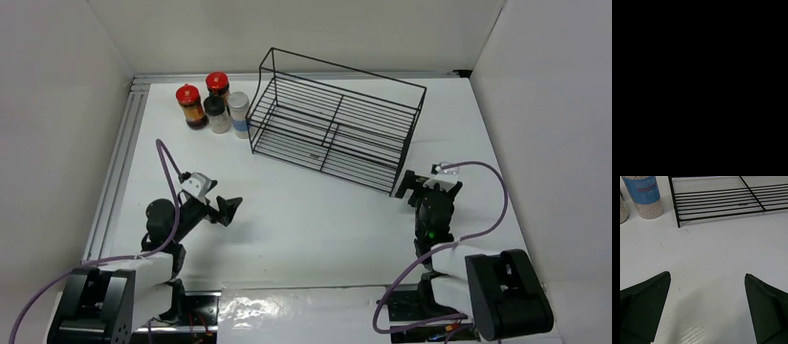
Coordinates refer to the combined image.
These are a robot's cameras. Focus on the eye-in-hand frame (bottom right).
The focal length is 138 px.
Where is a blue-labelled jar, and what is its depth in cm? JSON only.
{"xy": [644, 195], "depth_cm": 27.0}
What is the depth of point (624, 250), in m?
0.264
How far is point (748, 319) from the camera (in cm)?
20.9
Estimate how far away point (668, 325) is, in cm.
19.6
